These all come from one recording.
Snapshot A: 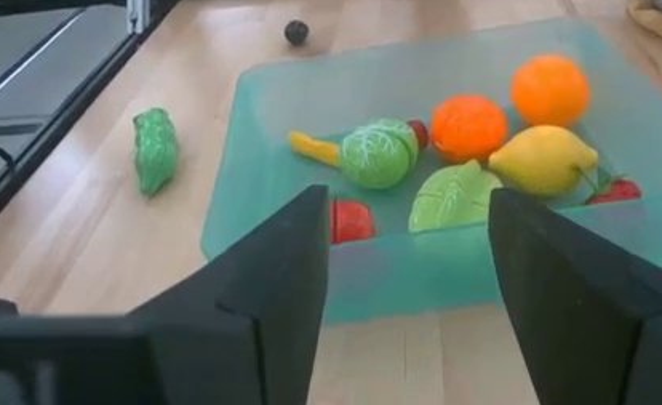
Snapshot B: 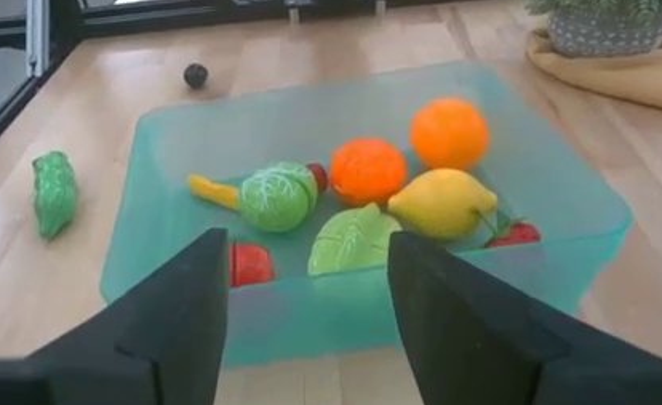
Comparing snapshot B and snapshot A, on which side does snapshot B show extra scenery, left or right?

right

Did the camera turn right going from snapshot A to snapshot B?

yes

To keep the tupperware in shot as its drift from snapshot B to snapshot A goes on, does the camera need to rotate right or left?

right

